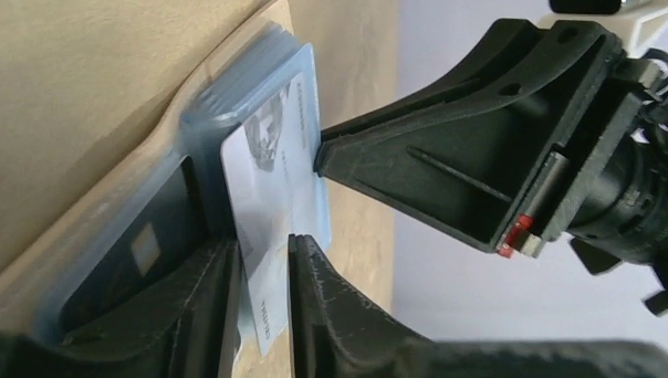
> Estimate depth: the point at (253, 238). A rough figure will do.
14 centimetres or so.
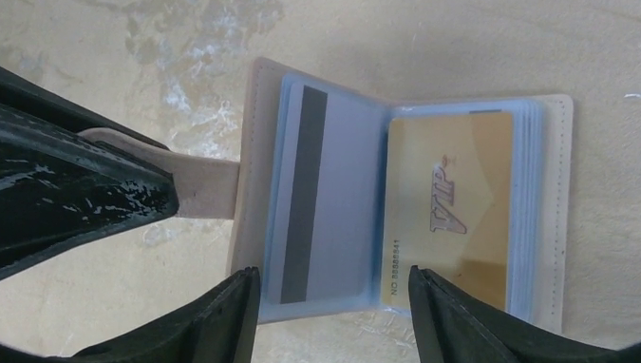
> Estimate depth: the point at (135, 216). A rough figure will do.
12 centimetres or so.
